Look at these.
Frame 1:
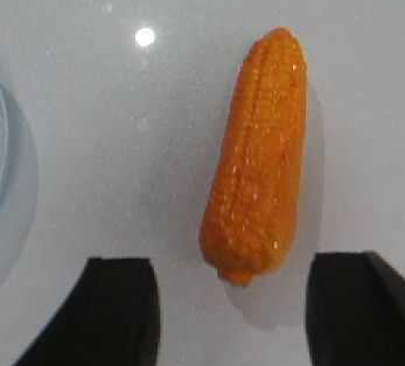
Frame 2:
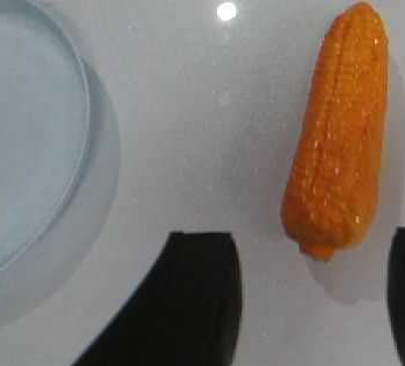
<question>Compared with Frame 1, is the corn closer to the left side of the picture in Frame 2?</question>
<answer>no</answer>
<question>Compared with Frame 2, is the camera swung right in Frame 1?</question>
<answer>yes</answer>
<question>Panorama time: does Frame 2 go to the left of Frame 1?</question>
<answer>yes</answer>
